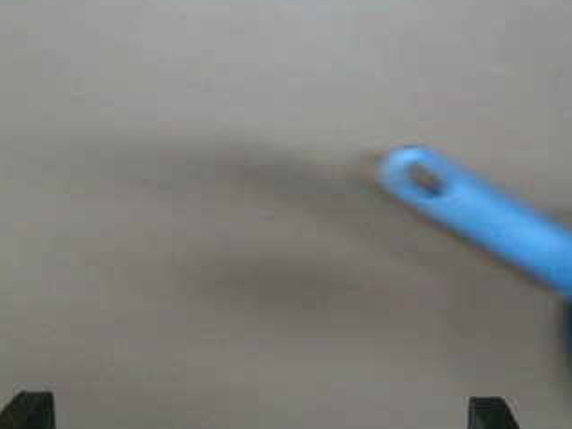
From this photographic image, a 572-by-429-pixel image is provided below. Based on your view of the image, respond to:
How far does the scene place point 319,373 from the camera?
1.735 ft

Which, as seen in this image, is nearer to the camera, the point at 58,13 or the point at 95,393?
the point at 58,13

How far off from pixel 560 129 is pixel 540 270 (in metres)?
0.123

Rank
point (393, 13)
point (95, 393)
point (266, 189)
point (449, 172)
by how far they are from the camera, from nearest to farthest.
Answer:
point (449, 172) → point (393, 13) → point (266, 189) → point (95, 393)

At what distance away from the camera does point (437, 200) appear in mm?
394

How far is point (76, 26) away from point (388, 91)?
218 millimetres

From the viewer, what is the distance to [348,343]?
20.60 inches

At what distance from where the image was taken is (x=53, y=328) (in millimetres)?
523

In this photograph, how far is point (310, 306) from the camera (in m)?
0.517

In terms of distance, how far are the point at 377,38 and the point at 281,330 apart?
0.220 m

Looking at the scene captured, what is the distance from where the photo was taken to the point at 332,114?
1.586ft

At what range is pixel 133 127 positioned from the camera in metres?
0.487

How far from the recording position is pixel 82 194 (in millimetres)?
499

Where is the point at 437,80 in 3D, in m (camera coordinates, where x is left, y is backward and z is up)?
(-0.105, -0.477, 0.093)

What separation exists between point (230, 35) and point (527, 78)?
0.682 feet

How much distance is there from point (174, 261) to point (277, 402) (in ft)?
0.429

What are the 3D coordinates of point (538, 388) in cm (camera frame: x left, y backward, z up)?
(-18.8, -53.1, -12.9)

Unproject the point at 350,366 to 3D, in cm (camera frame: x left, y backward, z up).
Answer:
(-4.8, -52.8, -11.1)

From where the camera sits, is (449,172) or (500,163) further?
(500,163)

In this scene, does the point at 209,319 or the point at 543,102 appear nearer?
the point at 543,102

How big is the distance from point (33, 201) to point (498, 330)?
347 millimetres

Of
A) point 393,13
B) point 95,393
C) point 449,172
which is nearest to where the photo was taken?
point 449,172

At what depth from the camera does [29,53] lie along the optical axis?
0.475 m
